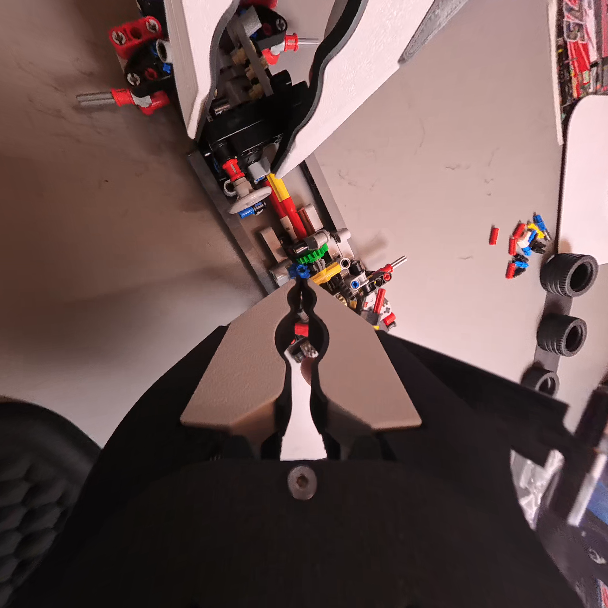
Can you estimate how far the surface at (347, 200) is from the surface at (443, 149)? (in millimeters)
I get 96 millimeters.
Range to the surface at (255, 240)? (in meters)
Roughly 0.17 meters.
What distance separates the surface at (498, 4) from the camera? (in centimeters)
20 centimeters from the camera.
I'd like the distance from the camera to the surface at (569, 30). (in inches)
9 inches or so.
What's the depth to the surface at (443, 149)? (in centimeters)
21 centimeters from the camera.
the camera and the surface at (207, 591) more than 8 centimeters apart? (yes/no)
no
